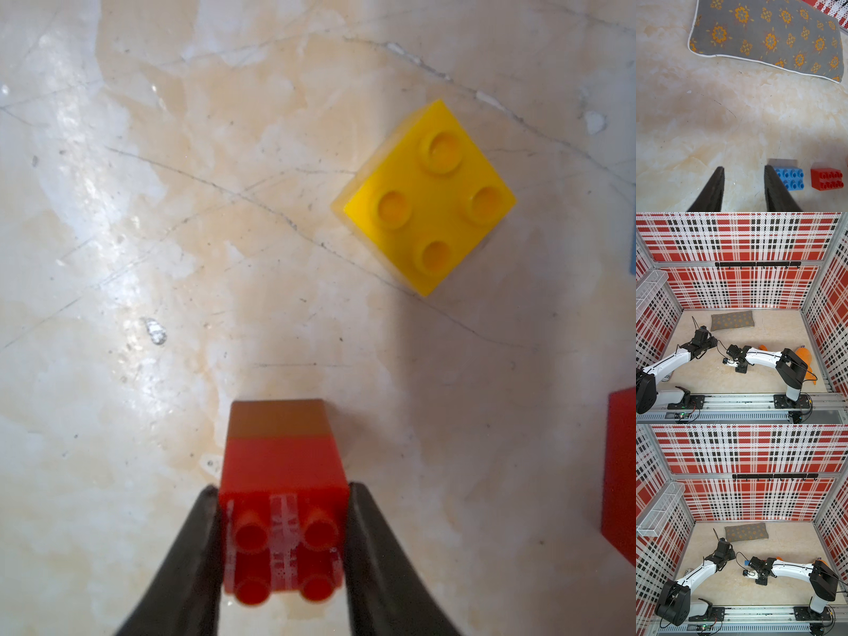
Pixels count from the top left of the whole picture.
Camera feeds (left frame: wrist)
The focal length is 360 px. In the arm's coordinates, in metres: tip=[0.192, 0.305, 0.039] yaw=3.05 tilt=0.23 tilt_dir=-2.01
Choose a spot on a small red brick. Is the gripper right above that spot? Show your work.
Small red brick: pixel (283, 463)
Going straight down, the gripper lands at: (282, 516)
Gap right in the picture: about 0.000 m
Gap up in the picture: about 0.017 m
Picture right, in the arm's axes = (cos(yaw), sin(yaw)) = (cos(3.05), sin(3.05)) = (-0.996, 0.091)
Picture up, in the arm's axes = (-sin(yaw), cos(yaw)) = (-0.091, -0.996)
Move = gap right * picture right + gap up * picture up = 0.000 * (-0.996, 0.091) + 0.017 * (-0.091, -0.996) = (-0.002, -0.017) m
Goal = tip + move = (0.192, 0.305) + (-0.002, -0.017) = (0.190, 0.288) m
Length of the move = sqrt((-0.002)^2 + (-0.017)^2) = 0.017 m
Lined up (within 0.02 m)? 0.017 < 0.02, so yes
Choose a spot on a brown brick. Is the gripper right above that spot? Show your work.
Brown brick: pixel (277, 416)
Going straight down, the gripper lands at: (282, 516)
Gap right in the picture: about 0.001 m
Gap up in the picture: about 0.016 m
Picture right, in the arm's axes = (cos(yaw), sin(yaw)) = (cos(3.05), sin(3.05)) = (-0.996, 0.091)
Picture up, in the arm's axes = (-sin(yaw), cos(yaw)) = (-0.091, -0.996)
Move = gap right * picture right + gap up * picture up = 0.001 * (-0.996, 0.091) + 0.016 * (-0.091, -0.996) = (-0.002, -0.016) m
Goal = tip + move = (0.192, 0.305) + (-0.002, -0.016) = (0.190, 0.289) m
Length of the move = sqrt((-0.002)^2 + (-0.016)^2) = 0.016 m
Lined up (within 0.02 m)? 0.016 < 0.02, so yes
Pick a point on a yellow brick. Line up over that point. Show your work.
Yellow brick: pixel (431, 197)
Going straight down, the gripper lands at: (282, 516)
Gap right in the picture: about 0.038 m
Gap up in the picture: about 0.078 m
Picture right, in the arm's axes = (cos(yaw), sin(yaw)) = (cos(3.05), sin(3.05)) = (-0.996, 0.091)
Picture up, in the arm's axes = (-sin(yaw), cos(yaw)) = (-0.091, -0.996)
Move = gap right * picture right + gap up * picture up = 0.038 * (-0.996, 0.091) + 0.078 * (-0.091, -0.996) = (-0.045, -0.074) m
Goal = tip + move = (0.192, 0.305) + (-0.045, -0.074) = (0.147, 0.231) m
Length of the move = sqrt((-0.045)^2 + (-0.074)^2) = 0.087 m
Lined up before the move (within 0.02 m)? 0.087 >= 0.02, so no
